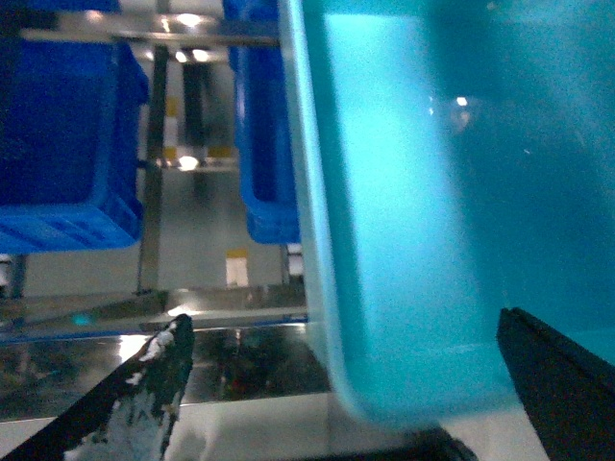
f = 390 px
Please tell me the depth of the point at column 374, row 111 as seen from the camera. I need it in mm. Digits only.
235
Please give distance of the point at column 427, row 80 from the point at column 568, row 45. I need it in mm. Digits only.
98
Find which of the point at column 356, row 265 and the point at column 568, row 45 lies farther from the camera.
point at column 568, row 45
